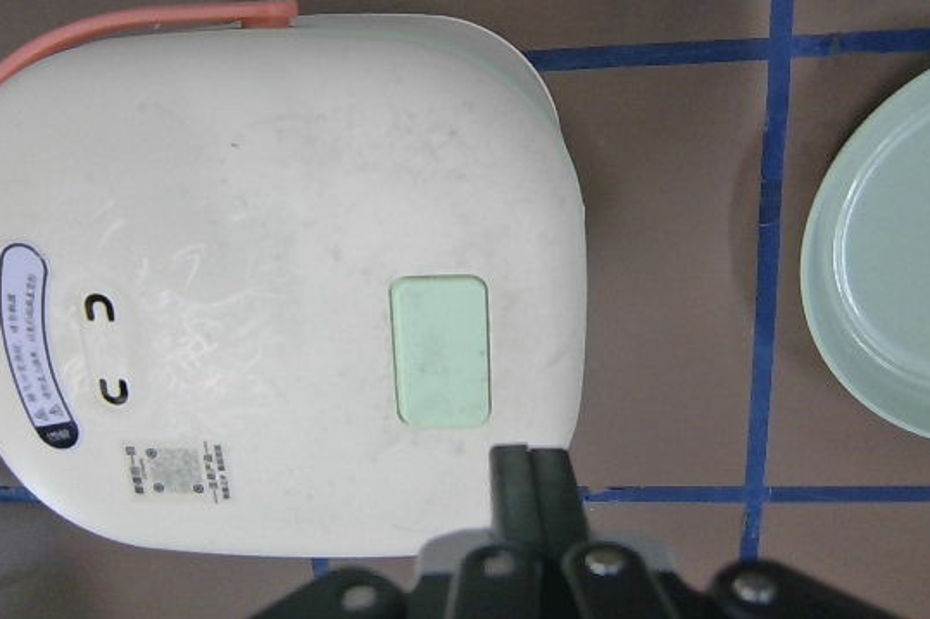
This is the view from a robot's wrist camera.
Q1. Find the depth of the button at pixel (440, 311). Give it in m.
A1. 0.209 meters

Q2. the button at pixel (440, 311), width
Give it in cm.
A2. 2.5 centimeters

